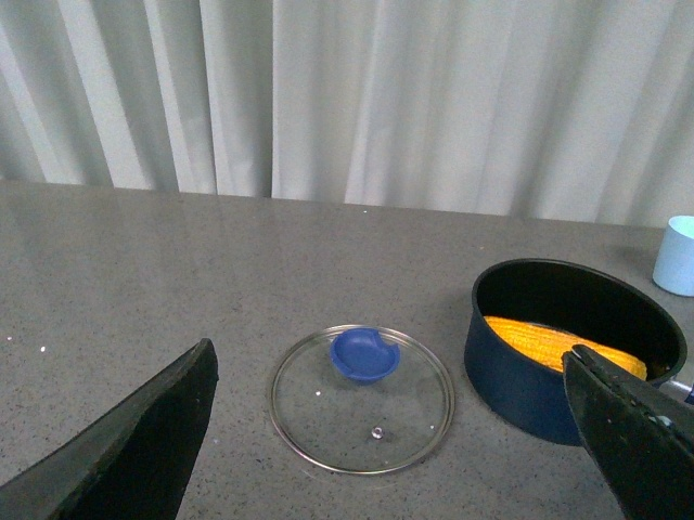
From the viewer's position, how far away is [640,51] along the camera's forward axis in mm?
570

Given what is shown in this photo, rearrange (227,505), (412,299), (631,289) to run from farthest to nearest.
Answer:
(412,299), (631,289), (227,505)

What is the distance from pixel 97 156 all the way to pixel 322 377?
0.662 m

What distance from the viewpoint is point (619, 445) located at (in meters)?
0.082

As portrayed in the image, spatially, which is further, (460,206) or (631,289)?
(460,206)

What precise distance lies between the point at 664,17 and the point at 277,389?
0.655 metres

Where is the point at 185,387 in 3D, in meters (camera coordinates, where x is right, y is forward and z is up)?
(-0.031, 0.083, -0.023)

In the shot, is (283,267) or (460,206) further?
(460,206)

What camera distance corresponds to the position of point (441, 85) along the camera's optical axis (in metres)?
0.643

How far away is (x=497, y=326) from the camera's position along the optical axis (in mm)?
429

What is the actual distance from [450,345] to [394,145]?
1.213ft

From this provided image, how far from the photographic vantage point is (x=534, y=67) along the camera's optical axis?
60.2 centimetres

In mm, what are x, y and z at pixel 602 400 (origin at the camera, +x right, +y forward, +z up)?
(51, 86, -27)

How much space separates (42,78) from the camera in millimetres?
703

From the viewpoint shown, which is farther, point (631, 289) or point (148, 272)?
point (148, 272)

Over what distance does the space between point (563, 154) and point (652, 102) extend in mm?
131

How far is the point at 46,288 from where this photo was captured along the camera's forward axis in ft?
1.769

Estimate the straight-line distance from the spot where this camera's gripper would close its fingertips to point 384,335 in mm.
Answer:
371

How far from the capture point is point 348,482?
1.073ft

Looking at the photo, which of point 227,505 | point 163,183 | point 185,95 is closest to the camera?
point 227,505

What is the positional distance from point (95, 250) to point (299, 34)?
42.3 cm

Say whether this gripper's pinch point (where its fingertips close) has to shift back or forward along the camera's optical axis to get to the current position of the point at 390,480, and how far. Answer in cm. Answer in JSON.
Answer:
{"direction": "forward", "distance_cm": 22.8}

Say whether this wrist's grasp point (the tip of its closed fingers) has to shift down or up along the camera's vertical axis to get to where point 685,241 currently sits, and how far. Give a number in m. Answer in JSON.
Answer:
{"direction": "up", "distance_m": 0.052}

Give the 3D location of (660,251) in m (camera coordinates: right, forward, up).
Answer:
(0.406, 0.553, 0.019)

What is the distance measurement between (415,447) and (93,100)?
0.721m

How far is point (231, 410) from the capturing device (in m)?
0.382

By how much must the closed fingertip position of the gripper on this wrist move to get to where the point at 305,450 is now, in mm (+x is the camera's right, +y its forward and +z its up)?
(-42, 248, -127)
